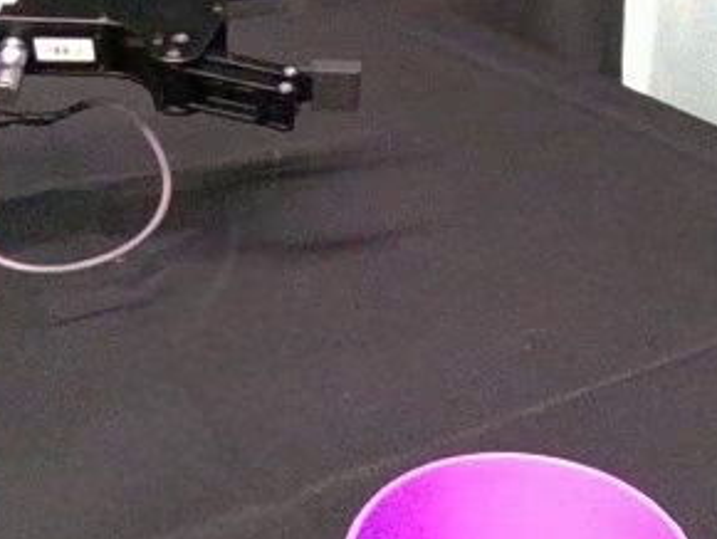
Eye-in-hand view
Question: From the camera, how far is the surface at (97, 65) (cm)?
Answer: 38.0

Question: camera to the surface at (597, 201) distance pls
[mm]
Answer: 482

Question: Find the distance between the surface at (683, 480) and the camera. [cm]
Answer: 29.5

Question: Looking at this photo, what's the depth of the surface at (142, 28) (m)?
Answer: 0.369

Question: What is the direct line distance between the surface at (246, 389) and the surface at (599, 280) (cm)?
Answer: 15.9

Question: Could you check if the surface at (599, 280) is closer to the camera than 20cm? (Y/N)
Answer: N

